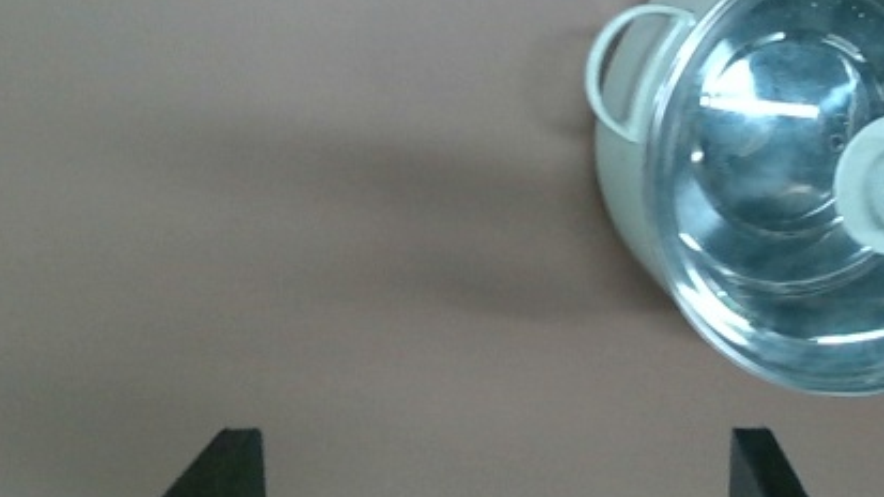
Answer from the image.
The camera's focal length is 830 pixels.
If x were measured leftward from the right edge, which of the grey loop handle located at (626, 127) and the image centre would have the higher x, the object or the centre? the centre
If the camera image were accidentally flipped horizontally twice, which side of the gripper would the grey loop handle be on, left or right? right
